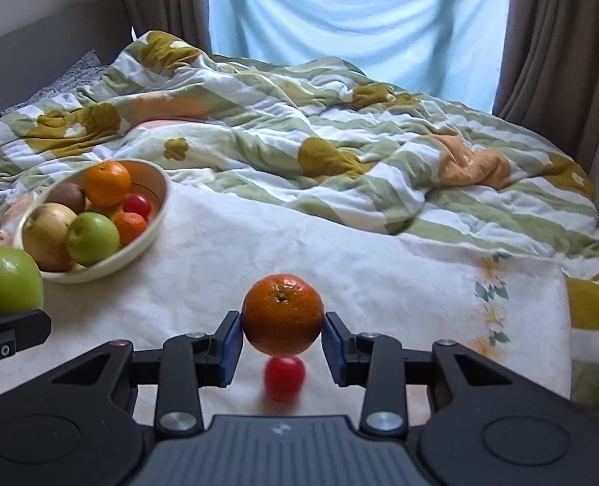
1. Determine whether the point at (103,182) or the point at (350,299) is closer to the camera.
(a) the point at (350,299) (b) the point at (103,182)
(a) the point at (350,299)
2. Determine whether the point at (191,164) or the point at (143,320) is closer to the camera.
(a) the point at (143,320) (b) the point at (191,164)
(a) the point at (143,320)
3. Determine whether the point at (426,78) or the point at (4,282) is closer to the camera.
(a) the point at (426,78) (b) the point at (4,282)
(b) the point at (4,282)
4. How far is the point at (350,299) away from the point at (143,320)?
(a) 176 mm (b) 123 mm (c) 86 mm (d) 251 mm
(a) 176 mm
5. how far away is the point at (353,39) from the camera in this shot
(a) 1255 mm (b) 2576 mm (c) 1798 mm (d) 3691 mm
(a) 1255 mm
